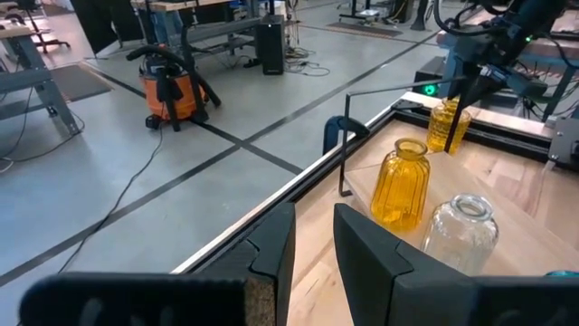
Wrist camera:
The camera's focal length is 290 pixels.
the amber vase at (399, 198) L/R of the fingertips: Right
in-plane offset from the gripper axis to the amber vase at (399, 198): Right: 0.120 m, down: 0.104 m
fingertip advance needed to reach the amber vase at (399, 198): 0.224 m
